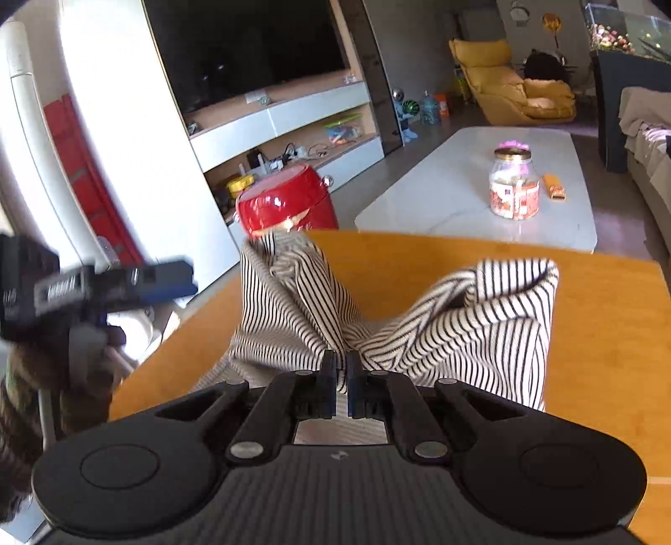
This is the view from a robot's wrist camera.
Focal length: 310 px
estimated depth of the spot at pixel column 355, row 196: 2.1 m.
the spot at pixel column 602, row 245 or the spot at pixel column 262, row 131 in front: The spot at pixel column 602, row 245.
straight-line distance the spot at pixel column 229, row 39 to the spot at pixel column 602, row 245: 2.3 m.
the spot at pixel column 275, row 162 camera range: 2.1 m.
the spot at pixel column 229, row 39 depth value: 1.4 m.
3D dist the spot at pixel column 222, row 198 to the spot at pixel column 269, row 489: 1.9 m.
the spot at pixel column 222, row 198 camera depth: 1.7 m.
